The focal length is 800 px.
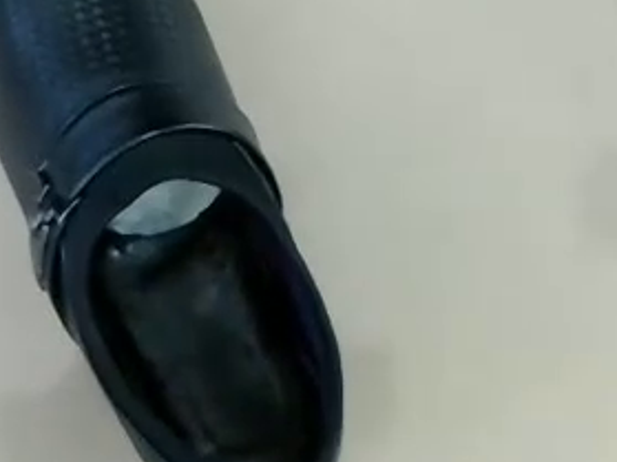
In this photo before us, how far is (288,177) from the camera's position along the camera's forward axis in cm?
32.4

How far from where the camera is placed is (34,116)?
0.247 metres

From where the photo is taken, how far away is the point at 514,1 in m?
0.345

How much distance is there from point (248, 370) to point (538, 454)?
16.4cm

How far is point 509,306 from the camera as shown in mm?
344

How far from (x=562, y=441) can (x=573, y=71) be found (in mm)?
169

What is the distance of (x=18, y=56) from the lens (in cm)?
25.5

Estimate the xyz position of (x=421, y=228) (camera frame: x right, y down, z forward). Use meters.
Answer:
(0.047, -0.001, 0.335)

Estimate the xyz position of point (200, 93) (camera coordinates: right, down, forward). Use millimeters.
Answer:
(-33, -43, 247)

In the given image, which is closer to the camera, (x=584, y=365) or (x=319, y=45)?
(x=319, y=45)

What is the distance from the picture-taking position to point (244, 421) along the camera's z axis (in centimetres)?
24.9

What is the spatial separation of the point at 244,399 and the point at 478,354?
12.9 centimetres

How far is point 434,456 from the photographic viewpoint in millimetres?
337

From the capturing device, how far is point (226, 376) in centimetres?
25.7

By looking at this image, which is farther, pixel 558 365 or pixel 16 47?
pixel 558 365

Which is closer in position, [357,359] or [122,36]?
[122,36]

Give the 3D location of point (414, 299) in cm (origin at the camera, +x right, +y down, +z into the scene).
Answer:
(4.5, 2.8, 33.5)

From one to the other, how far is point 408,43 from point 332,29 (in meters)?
0.033

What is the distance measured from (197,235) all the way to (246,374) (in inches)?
2.01

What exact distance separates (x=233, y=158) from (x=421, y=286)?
0.438ft

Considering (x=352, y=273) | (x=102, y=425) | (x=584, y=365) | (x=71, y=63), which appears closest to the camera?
(x=71, y=63)

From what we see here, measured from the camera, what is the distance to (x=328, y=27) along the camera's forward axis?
12.90 inches

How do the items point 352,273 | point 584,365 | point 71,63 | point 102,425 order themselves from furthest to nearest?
point 584,365 > point 352,273 > point 102,425 > point 71,63
